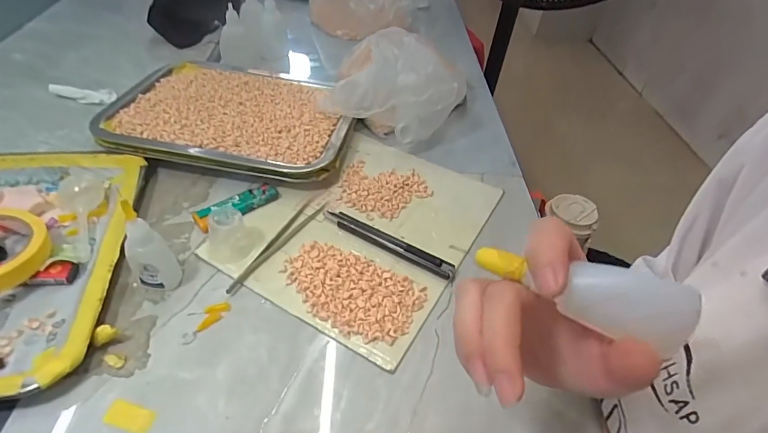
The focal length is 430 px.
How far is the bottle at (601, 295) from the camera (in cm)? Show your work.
Edges: (482, 247), (695, 329)
True size across the view ~ 10.1 cm
Size in the image = sqrt((695 - 482)**2 + (329 - 247)**2) = 228 px
Distance from the camera = focal length * true size / size in the image = 430 * 10.1 / 228 = 19.0 cm
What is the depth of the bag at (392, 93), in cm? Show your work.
Edges: (345, 57), (444, 121)
True size across the view ~ 14.3 cm
Size in the image = sqrt((444 - 345)**2 + (121 - 57)**2) = 118 px
Distance from the camera = focal length * true size / size in the image = 430 * 14.3 / 118 = 52.1 cm
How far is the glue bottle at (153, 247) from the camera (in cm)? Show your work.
Edges: (121, 202), (176, 287)
True size across the view ~ 7.6 cm
Size in the image = sqrt((176 - 121)**2 + (287 - 202)**2) = 101 px
Distance from the camera = focal length * true size / size in the image = 430 * 7.6 / 101 = 32.4 cm
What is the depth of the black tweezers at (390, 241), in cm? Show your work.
Edges: (326, 213), (454, 275)
True size across the view ~ 13.1 cm
Size in the image = sqrt((454 - 326)**2 + (275 - 213)**2) = 142 px
Distance from the camera = focal length * true size / size in the image = 430 * 13.1 / 142 = 39.7 cm
